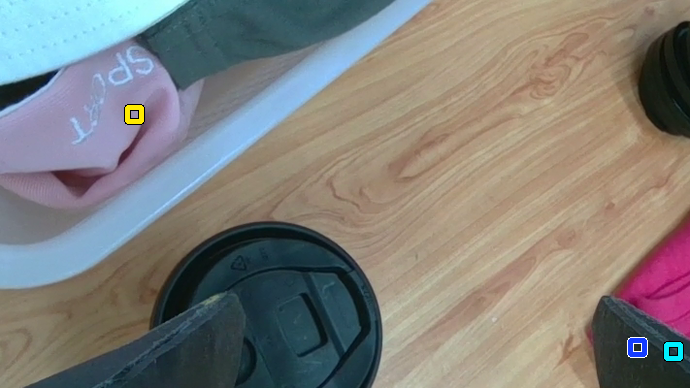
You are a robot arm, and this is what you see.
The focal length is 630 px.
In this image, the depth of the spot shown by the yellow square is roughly 24 centimeters.
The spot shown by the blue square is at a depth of 11 centimeters.
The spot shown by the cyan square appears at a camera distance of 10 centimeters.
